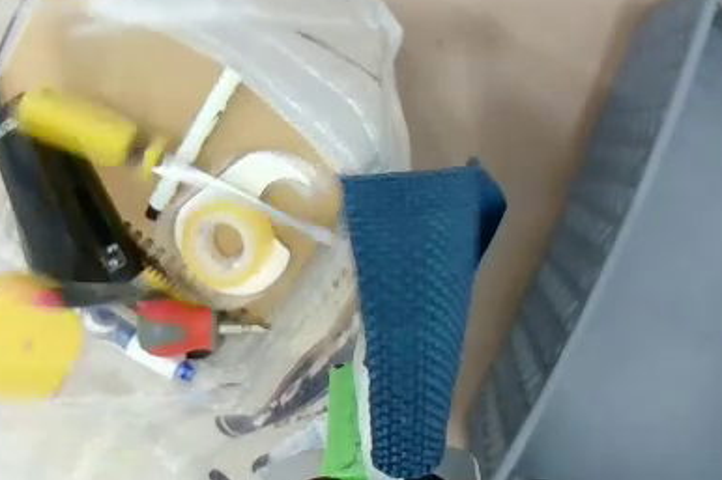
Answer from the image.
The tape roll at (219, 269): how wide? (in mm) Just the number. 48
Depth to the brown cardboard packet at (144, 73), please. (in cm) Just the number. 35
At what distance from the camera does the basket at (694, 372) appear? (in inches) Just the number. 14
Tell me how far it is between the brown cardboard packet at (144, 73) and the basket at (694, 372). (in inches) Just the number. 14
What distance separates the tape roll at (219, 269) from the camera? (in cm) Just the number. 34
